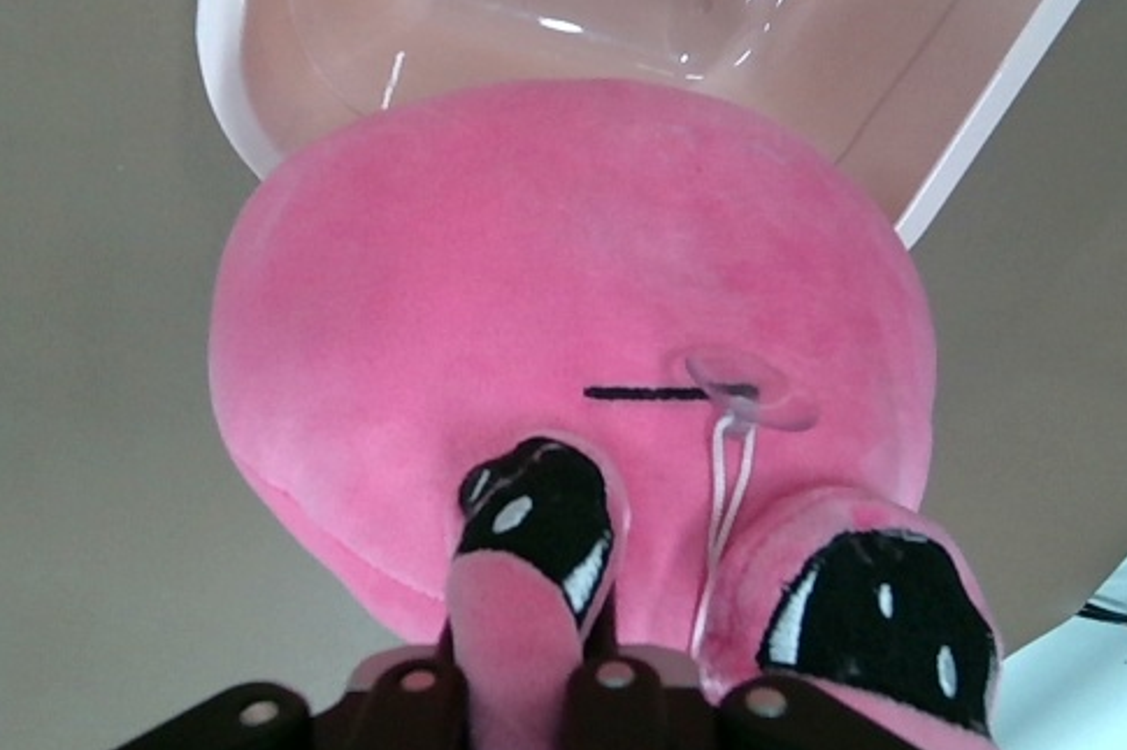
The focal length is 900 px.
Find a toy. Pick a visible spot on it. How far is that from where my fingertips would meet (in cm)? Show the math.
Where the fingertips would meet: at (539, 604), depth ~ 16.4 cm
Toy: at (558, 342), depth ~ 18.7 cm
Forward = object depth - fingertip depth = 18.7 - 16.4 = 2.3 cm
Right of the fingertips ~ 0.3 cm
Down from the fingertips ~ -4.6 cm
Total distance = sqrt(forward**2 + right**2 + down**2) = sqrt(2.3**2 + 0.3**2 + (-4.6)**2) = 5.2 cm
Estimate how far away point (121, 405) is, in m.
0.512
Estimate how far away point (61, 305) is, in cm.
46.7
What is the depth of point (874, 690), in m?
0.145
